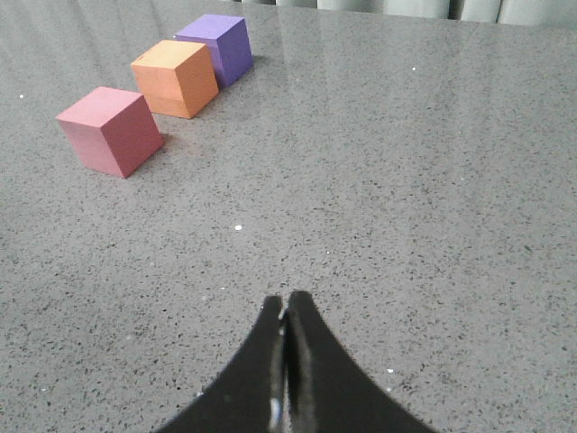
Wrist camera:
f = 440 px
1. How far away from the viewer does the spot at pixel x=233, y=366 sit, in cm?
About 8.0 cm
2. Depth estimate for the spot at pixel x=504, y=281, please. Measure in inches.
About 11.5 in
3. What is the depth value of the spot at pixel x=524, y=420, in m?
About 0.232 m
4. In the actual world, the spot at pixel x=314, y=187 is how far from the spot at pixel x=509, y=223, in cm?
About 15.4 cm
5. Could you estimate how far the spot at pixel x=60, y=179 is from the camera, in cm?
About 44.7 cm
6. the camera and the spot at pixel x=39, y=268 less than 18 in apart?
Yes
